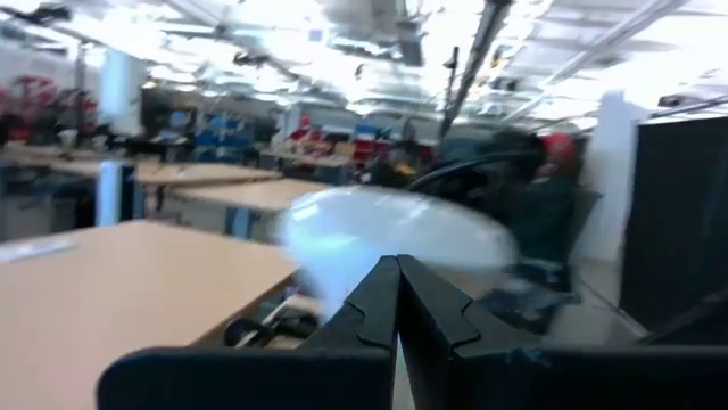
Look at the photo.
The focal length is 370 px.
The z-distance from the camera to the point at (90, 222) is 2.69 m.
The distance from the camera to the point at (114, 275) is 0.86 m.
Comparing the point at (85, 369) and the point at (348, 91), the more distant object is the point at (348, 91).
Straight-line distance, the point at (348, 91) to the point at (90, 222): 3.53 m.
